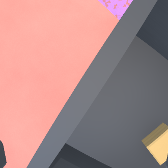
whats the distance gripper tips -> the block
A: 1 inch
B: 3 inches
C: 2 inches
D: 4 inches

B

